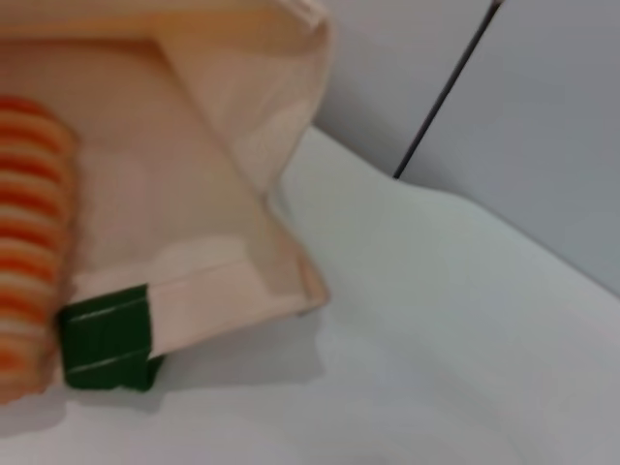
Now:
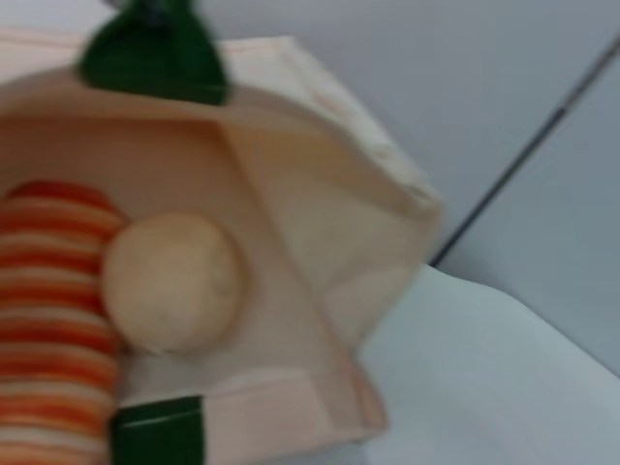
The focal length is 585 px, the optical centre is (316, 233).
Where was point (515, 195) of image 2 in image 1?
[460, 96]
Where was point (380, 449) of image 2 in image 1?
[335, 340]
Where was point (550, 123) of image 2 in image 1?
[485, 18]
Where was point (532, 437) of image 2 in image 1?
[482, 322]
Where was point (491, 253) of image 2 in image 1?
[442, 159]
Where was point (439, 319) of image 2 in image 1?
[391, 222]
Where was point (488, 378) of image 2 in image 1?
[439, 273]
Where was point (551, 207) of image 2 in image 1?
[494, 105]
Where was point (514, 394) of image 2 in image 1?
[465, 286]
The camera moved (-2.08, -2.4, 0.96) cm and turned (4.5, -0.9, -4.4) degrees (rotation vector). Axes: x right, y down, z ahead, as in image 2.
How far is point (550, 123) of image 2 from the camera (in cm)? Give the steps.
In image 1: (485, 18)
Lens distortion: small
With the camera's turn undone = (485, 18) rotated by (-4.5, 0.9, 4.4) degrees = (505, 81)
Shift in x = 505 - 550 = -45 px
Pixels from centre = 505 - 316 = 189 px
Depth = (focal length * move right - pixels from centre * move ahead) / shift = (585 * (-2.08) - 189 * 0.96) / (-45) = (-1216.8 - 181.44) / (-45) = -1398.24 / (-45) = 31.1 cm
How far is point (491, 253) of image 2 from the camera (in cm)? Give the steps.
In image 1: (442, 159)
Lens distortion: small
With the camera's turn undone = (442, 159) rotated by (-4.5, 0.9, 4.4) degrees = (454, 215)
Shift in y = 215 - 253 = -38 px
Pixels from centre = 215 - 233 = -18 px
Depth = (focal length * move down - pixels from centre * move ahead) / shift = (585 * (-2.4) - (-18) * 0.96) / (-38) = (-1404 - (-17.28)) / (-38) = -1386.72 / (-38) = 36.5 cm
